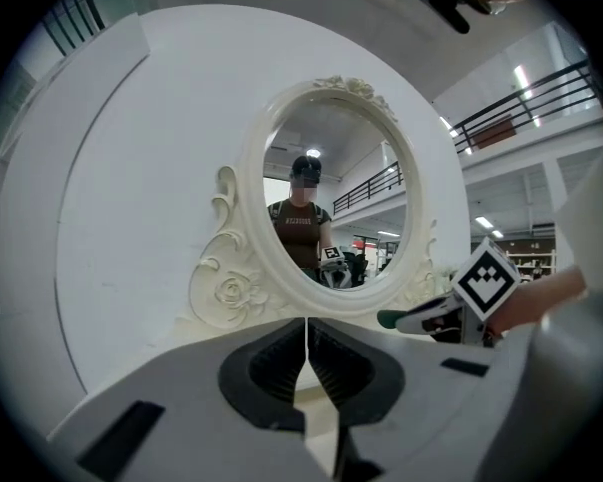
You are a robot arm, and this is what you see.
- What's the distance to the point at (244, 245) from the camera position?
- About 25.9 cm.
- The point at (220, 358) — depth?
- About 5.0 cm.
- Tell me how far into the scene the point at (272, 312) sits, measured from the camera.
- About 27.0 cm.
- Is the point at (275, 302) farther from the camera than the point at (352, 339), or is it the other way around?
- The point at (275, 302).
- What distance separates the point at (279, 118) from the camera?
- About 28.8 cm.
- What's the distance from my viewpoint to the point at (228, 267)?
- About 25.3 cm.
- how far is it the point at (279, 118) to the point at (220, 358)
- About 40.8 cm.
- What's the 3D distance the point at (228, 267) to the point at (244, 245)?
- About 4.9 cm.
